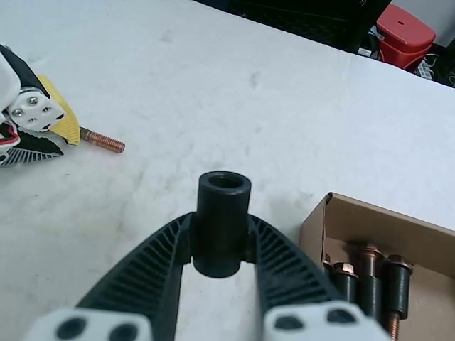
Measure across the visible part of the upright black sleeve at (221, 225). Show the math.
Actual size ≈ 4.4 cm
Endpoints: (218, 171), (224, 277)
Apparent size = √((224 − 218)² + (277 − 171)²) = 106 px
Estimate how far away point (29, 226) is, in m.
0.219
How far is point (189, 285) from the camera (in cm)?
21.8
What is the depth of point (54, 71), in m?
0.310
